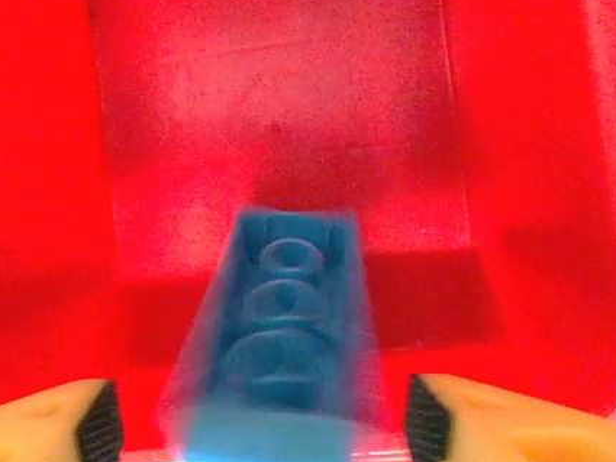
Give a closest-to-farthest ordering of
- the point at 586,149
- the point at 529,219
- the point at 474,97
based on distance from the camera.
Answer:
the point at 586,149 < the point at 529,219 < the point at 474,97

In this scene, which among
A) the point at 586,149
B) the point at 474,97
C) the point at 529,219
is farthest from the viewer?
the point at 474,97

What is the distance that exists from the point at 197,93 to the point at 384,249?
0.067 m

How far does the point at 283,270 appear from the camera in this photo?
0.125 m

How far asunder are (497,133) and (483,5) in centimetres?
2.8

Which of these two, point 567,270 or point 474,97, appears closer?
point 567,270

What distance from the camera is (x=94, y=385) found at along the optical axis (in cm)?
8.7

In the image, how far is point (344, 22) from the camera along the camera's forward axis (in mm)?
151

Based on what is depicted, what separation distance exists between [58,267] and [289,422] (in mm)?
64

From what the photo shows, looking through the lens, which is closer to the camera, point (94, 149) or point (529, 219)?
point (529, 219)

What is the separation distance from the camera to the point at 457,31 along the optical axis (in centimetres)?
14.1

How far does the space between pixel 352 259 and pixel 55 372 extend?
71 mm

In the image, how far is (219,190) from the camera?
157 mm

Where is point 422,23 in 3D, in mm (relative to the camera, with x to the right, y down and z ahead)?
(30, -55, 150)

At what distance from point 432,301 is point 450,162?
38 mm

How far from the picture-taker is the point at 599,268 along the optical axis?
0.297 feet

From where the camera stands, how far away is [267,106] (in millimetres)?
154

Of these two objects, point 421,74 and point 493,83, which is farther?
point 421,74

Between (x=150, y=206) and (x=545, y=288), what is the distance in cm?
10.2

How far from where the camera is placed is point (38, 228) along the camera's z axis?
0.386ft

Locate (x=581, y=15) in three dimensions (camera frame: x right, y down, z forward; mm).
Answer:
(39, -31, 81)

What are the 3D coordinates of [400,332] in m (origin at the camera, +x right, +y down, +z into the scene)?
(0.025, 0.027, 0.159)

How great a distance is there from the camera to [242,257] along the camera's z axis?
13.4 cm
